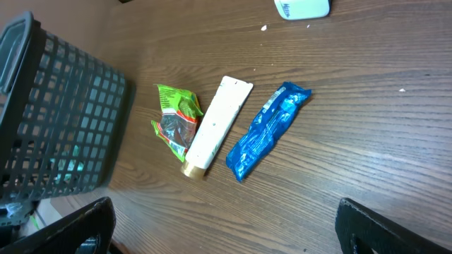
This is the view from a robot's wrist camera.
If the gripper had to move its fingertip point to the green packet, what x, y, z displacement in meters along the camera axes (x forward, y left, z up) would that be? (0.399, 0.106, 0.026)
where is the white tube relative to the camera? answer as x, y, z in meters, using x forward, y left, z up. (0.455, -0.021, 0.073)
